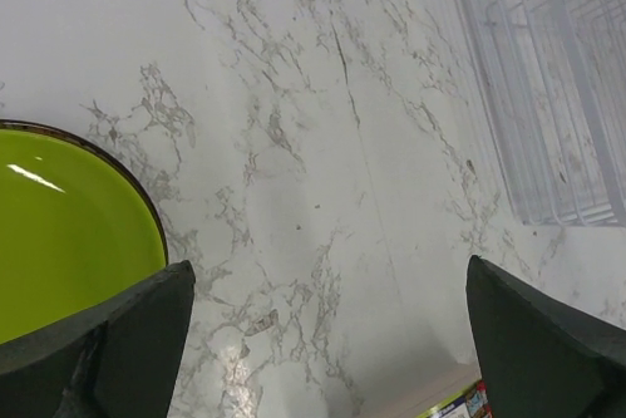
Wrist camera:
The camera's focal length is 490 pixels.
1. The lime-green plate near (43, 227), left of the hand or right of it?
Going by the photo, left.
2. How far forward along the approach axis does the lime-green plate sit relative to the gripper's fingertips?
I'd say 0.083 m.
